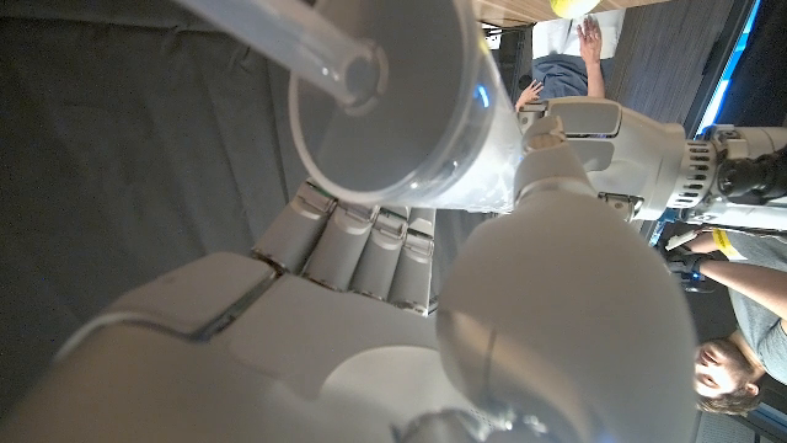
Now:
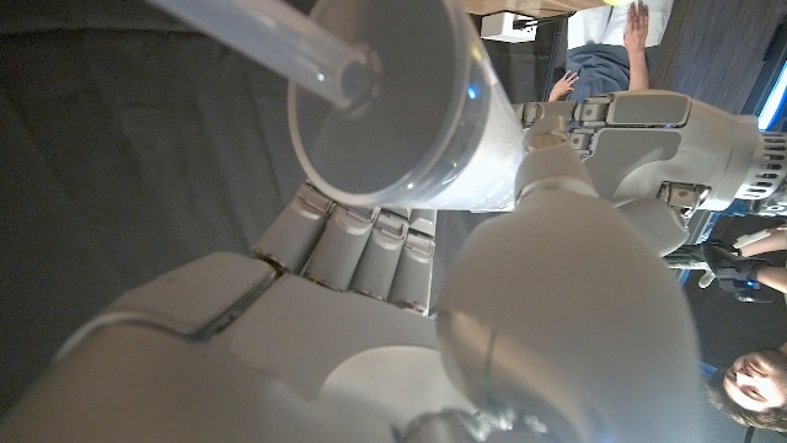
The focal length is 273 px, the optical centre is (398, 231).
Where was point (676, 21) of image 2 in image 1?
[628, 35]
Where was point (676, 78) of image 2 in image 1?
[630, 88]
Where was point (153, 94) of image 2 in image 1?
[91, 91]
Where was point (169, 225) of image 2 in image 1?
[114, 235]
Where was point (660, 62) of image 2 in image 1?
[615, 73]
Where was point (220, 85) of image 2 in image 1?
[171, 84]
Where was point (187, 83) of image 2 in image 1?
[132, 80]
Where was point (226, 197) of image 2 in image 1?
[181, 203]
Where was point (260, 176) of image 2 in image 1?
[218, 181]
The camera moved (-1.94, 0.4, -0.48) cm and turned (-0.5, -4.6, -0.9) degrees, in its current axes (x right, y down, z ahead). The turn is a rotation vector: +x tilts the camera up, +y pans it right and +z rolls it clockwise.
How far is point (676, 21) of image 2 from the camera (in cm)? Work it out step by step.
In image 1: (628, 35)
Lens distortion: small, but non-square pixels can throw off triangulation
Estimated depth ≈ 126.6 cm
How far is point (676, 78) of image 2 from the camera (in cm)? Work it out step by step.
In image 1: (630, 88)
Lens distortion: small, but non-square pixels can throw off triangulation
Estimated depth ≈ 133.2 cm
